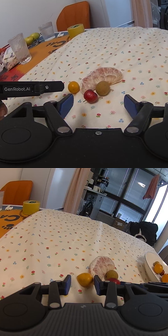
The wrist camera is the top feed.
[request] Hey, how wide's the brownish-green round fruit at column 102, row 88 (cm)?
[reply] 2.6 centimeters
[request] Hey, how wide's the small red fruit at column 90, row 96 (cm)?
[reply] 2.6 centimeters
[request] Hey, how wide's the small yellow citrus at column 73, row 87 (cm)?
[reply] 2.4 centimeters
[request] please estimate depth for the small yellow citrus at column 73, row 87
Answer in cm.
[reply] 22.5 centimeters
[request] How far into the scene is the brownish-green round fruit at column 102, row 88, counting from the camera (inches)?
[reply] 8.1 inches
